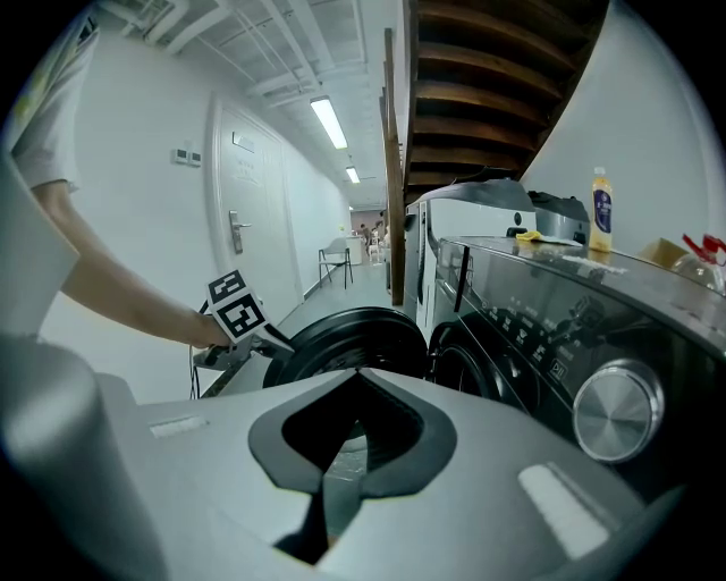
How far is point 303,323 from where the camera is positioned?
1.71 meters

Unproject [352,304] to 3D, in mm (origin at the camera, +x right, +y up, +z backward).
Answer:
(-110, -206, -2043)

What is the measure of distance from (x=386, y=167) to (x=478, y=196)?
1234 mm

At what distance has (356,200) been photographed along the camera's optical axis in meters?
3.81

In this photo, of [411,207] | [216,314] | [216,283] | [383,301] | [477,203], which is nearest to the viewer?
[216,314]

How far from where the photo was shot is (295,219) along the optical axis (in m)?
2.04

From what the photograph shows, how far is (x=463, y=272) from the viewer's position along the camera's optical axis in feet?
0.92

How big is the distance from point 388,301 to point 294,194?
1809 mm

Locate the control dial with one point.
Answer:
(616, 410)

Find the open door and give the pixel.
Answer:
(346, 334)

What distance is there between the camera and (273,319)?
160.6 cm

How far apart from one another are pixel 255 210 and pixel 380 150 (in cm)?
259.6

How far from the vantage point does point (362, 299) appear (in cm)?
216.9

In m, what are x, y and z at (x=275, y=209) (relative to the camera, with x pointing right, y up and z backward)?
(-0.917, 0.831, -1.627)

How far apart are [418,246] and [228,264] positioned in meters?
1.26

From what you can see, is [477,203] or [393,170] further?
[393,170]

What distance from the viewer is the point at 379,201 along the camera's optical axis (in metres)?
3.76

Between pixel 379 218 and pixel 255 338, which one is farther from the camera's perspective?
pixel 379 218

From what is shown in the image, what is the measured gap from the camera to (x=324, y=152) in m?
2.68
